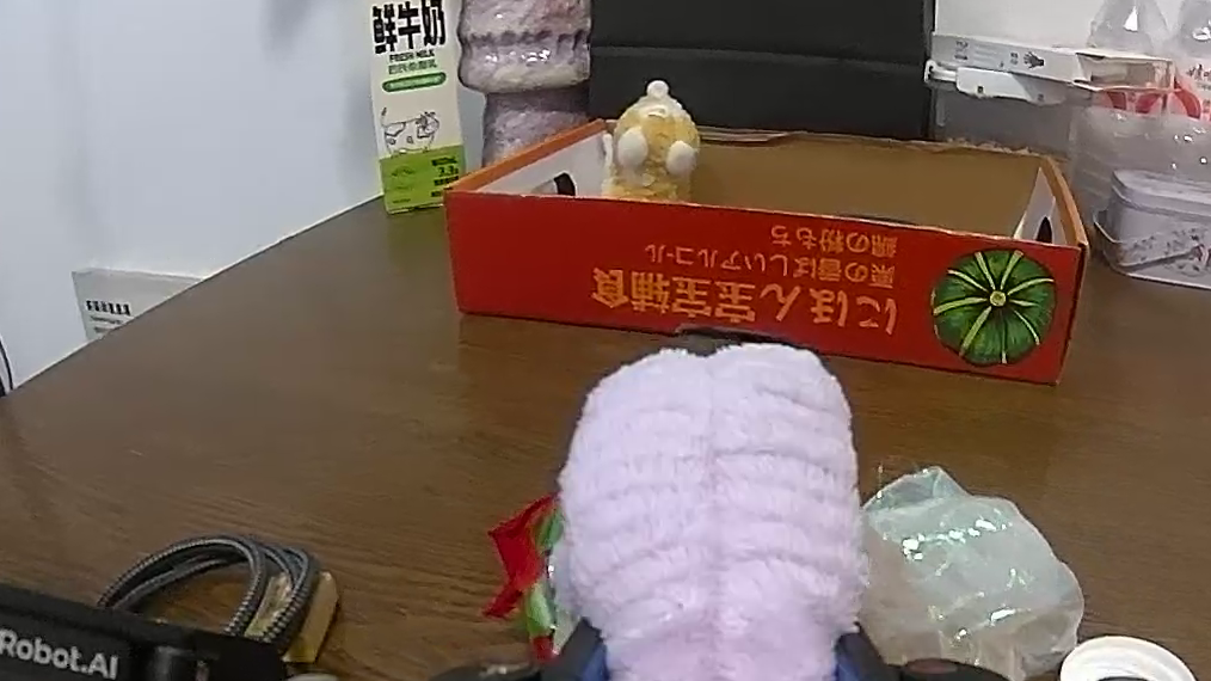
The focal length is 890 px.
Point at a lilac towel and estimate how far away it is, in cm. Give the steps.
Location: (713, 523)
Endpoints: (562, 599), (865, 578)
Size in pixels = √((865 − 562)² + (599 − 578)²) = 304 px
Actual size ≈ 4.6 cm
Depth = focal length × actual size / size in pixels = 890 × 4.6 / 304 = 13.5 cm
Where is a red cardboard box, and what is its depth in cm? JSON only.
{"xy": [872, 249], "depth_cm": 40.1}
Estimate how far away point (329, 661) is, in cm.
24.4
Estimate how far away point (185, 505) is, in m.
0.313
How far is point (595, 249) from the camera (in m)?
0.439
